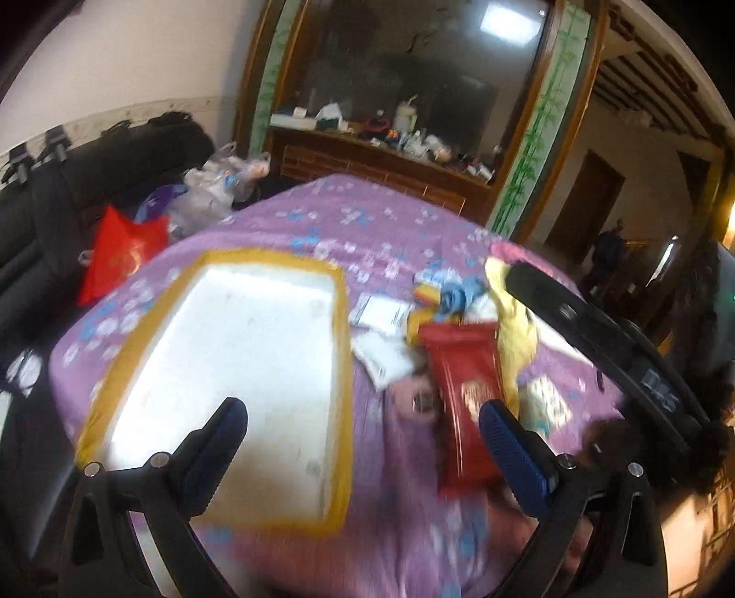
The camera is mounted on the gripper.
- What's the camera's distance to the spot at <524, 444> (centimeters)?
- About 7.4 cm from the camera.
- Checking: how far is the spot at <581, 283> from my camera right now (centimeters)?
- The camera is 267.5 cm from the spot at <581, 283>.
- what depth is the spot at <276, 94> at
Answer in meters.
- Approximately 1.111 m.
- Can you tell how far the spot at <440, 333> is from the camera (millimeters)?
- I'd estimate 277 mm.
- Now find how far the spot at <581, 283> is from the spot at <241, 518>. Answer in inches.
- approx 148.8 in
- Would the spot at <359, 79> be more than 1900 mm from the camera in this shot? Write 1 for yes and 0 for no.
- 0
